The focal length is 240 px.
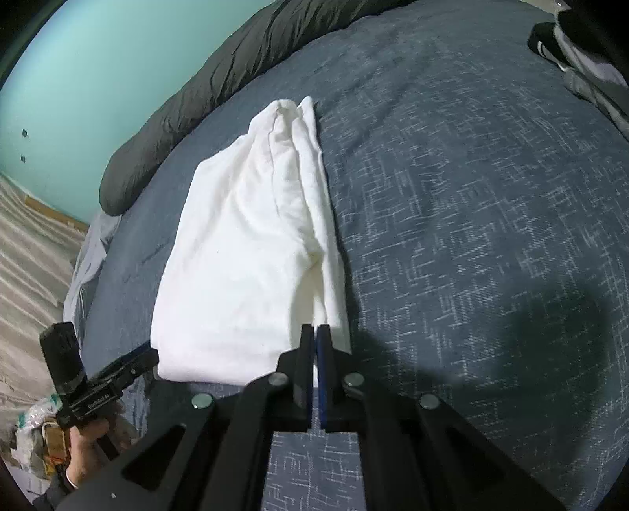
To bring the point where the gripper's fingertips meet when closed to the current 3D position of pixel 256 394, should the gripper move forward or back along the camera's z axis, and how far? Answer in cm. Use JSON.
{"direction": "back", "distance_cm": 5.7}

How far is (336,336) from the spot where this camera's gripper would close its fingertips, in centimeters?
1.1

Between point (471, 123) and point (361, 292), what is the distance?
161 millimetres

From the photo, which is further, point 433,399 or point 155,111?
point 155,111

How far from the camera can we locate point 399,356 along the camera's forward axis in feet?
0.382

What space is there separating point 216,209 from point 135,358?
21.3cm

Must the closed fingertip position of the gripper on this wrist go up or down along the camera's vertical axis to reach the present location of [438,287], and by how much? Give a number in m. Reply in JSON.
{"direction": "up", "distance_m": 0.027}

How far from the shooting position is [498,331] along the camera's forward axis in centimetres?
8.9

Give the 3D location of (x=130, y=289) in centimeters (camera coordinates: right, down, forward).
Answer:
(-48.8, 5.5, 50.8)

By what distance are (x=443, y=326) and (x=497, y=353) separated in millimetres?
33

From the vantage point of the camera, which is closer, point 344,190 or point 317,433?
point 317,433

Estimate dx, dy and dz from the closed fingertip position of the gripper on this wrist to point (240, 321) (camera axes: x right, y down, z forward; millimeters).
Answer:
(-54, 1, 37)

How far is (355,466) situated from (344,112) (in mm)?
313

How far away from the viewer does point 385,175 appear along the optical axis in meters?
0.166

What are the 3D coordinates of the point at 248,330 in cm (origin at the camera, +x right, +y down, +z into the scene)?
(-4.6, 4.2, 16.0)

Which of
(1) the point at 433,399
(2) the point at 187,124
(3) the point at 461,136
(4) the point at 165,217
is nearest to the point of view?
(1) the point at 433,399

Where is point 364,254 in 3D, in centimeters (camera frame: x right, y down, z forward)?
(3.2, -0.9, 15.2)

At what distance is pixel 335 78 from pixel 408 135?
0.805 feet

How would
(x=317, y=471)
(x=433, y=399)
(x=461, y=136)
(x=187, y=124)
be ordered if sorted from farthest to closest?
(x=187, y=124)
(x=461, y=136)
(x=317, y=471)
(x=433, y=399)

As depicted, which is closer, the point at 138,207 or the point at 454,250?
the point at 454,250

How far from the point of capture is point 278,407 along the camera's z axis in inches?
2.86

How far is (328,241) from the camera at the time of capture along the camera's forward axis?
0.158 m

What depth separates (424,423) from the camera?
5.7cm

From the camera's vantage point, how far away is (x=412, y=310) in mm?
122

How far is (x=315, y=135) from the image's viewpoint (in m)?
0.228

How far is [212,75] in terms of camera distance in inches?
23.20

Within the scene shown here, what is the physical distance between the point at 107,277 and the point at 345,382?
118.1 cm
